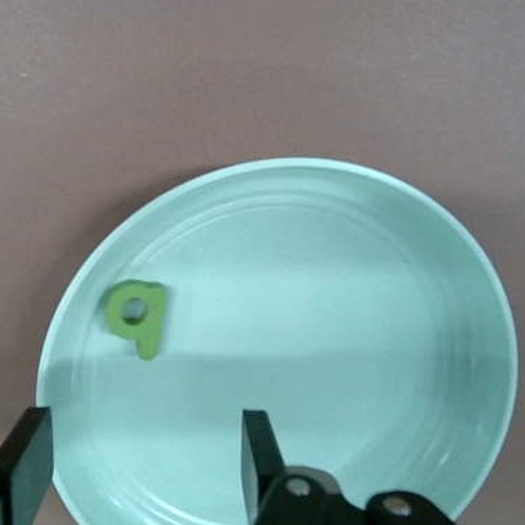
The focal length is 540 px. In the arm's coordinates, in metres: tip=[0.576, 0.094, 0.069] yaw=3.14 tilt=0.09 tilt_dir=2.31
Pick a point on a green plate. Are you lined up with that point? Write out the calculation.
Green plate: at (404, 323)
Where the gripper would land: (148, 357)
Offset right in the image ≈ 0.113 m
Offset up in the image ≈ 0.008 m
Image right, in the arm's axes = (cos(yaw), sin(yaw)) = (cos(3.14), sin(3.14)) = (-1.000, 0.002)
Image up, in the arm's axes = (-sin(yaw), cos(yaw)) = (-0.002, -1.000)
Move = offset right × image right + offset up × image up = 0.113 × (-1.000, 0.002) + 0.008 × (-0.002, -1.000) = (-0.113, -0.008) m
Target = tip + move = (0.576, 0.094) + (-0.113, -0.008) = (0.463, 0.086) m
Distance to move = √((-0.113)² + (-0.008)²) = 0.113 m
Lined up (within 0.02 m)? 0.113 ≥ 0.02, so no
